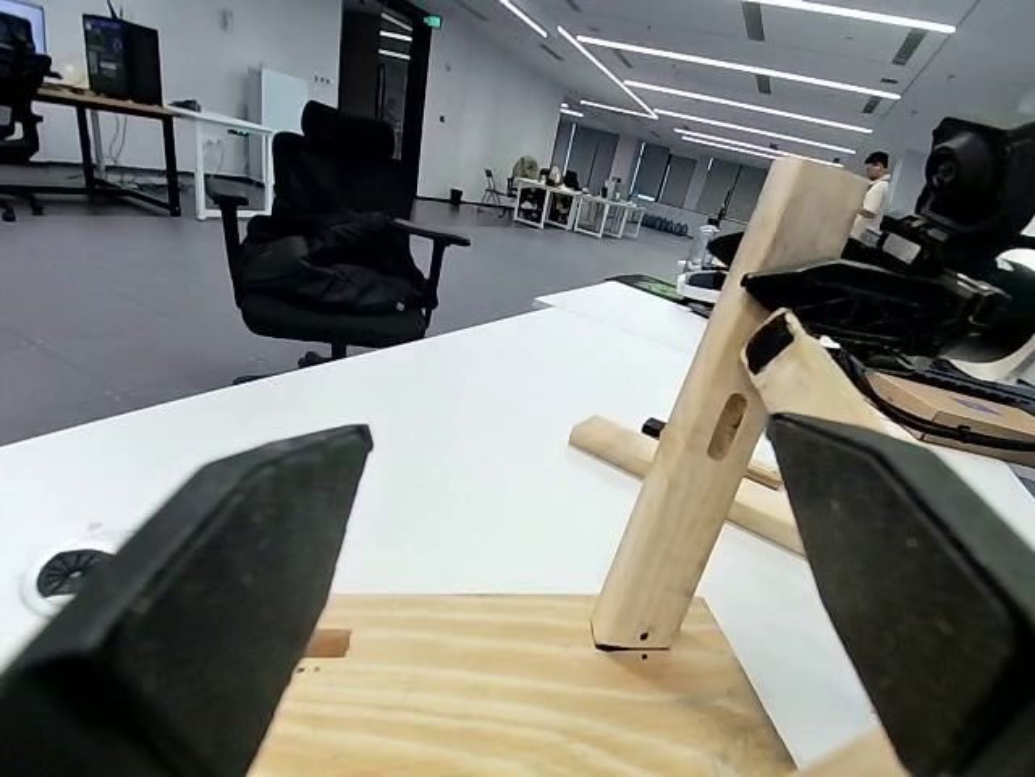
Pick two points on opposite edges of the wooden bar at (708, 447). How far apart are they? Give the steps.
Actual span ≈ 23.6 cm
Edges: (627, 647), (824, 167)
Span in the image = √((824 − 627)² + (647 − 167)²) = 519 px
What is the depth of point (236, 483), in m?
0.062
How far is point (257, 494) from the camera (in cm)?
6.4
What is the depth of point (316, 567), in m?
0.077
